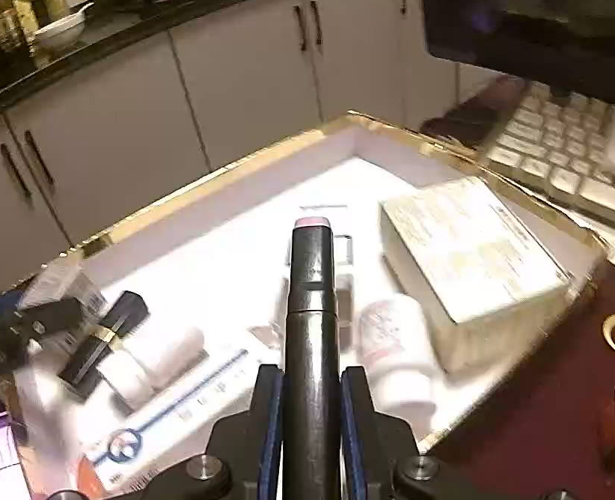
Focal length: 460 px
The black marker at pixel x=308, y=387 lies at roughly 11.2 cm from the camera.
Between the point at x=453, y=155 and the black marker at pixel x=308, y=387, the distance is 23.8 cm.
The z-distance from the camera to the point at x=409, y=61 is 143.6 cm.
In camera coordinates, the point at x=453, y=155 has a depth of 30.4 cm.
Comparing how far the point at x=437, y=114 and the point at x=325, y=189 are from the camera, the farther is the point at x=437, y=114.
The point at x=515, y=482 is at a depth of 17.8 cm.
